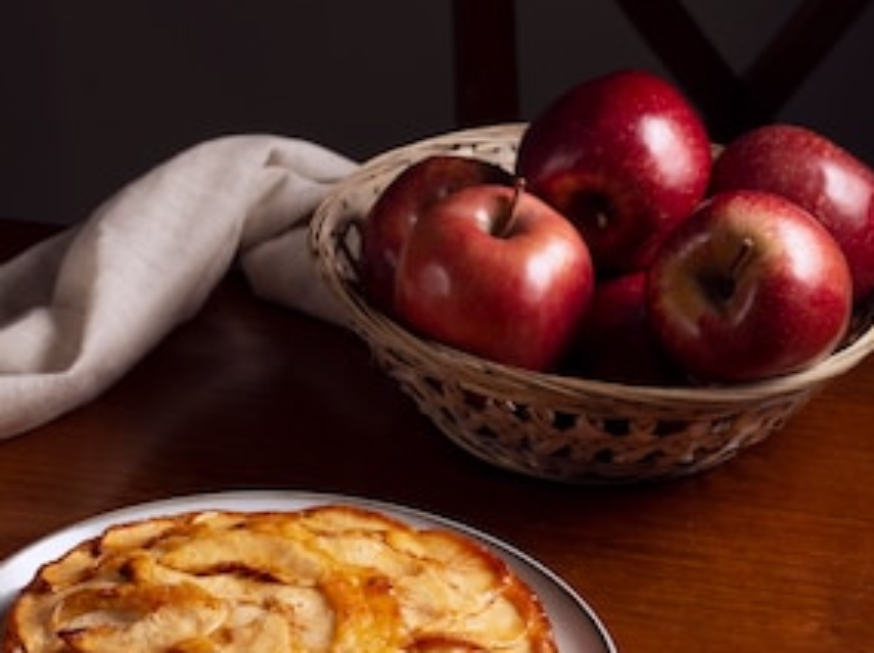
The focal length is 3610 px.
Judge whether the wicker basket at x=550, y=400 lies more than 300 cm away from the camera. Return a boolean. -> False
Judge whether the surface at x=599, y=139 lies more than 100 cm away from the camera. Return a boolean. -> True
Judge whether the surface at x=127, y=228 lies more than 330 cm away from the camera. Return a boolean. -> False
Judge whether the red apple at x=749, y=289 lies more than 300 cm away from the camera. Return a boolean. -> False
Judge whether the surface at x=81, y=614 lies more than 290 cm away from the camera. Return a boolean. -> False
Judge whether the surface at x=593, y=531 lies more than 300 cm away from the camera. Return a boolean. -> False
